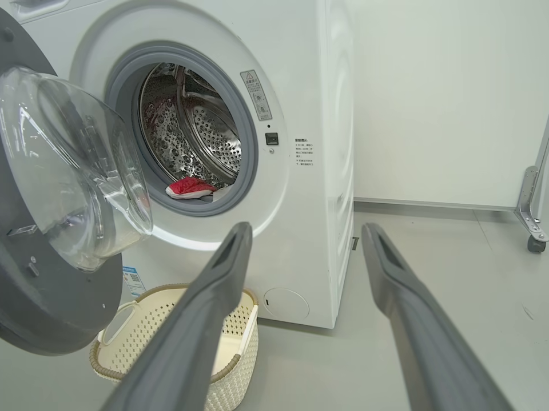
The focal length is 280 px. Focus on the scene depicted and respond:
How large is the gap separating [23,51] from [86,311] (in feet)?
1.05

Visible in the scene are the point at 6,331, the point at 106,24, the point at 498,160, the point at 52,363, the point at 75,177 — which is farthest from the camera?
the point at 498,160

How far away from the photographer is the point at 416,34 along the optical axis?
2.570ft

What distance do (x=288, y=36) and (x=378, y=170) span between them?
2.297ft

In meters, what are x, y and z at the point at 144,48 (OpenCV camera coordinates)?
(-0.207, -0.250, 0.476)

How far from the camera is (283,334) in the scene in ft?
2.09

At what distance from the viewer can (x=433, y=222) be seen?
99.3 centimetres

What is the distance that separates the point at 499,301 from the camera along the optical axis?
633 millimetres

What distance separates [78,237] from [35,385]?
53.0cm

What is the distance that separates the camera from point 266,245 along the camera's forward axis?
0.55 m

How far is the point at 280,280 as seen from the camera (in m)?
0.58

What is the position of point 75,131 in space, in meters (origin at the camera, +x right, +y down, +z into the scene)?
(-0.235, -0.088, 0.351)

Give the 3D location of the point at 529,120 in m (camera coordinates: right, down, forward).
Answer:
(0.742, -0.253, 0.773)

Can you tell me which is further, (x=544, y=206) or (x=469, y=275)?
(x=544, y=206)

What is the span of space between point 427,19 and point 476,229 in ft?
2.22

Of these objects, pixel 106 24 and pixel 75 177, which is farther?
pixel 106 24

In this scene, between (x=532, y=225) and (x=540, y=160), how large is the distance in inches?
7.91

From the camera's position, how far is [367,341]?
1.929 ft

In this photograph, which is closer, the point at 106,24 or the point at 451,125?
the point at 106,24

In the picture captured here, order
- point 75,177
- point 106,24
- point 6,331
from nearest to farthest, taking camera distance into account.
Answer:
point 6,331
point 75,177
point 106,24

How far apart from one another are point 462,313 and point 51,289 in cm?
76.2

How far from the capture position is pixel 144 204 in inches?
17.14

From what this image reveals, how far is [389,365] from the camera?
52.8 cm
